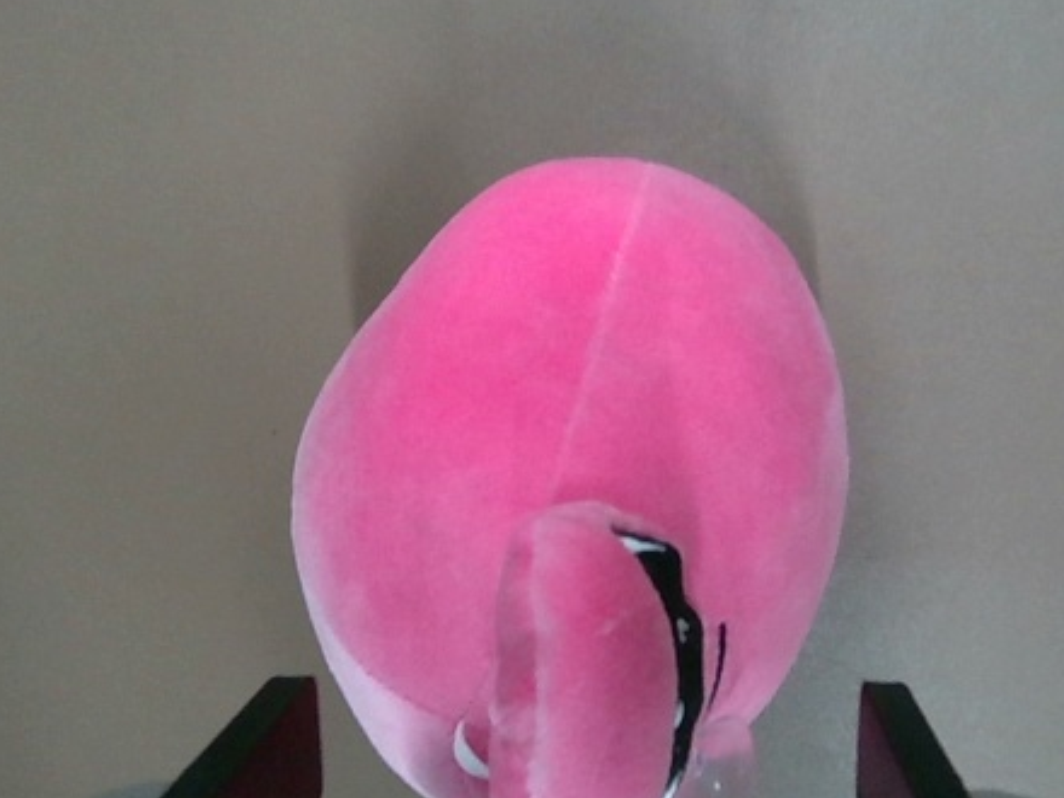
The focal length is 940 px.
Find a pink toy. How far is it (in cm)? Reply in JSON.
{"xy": [571, 475], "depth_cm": 19.0}
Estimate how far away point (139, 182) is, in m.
0.330
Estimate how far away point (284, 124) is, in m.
0.316
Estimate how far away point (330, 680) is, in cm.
37.3
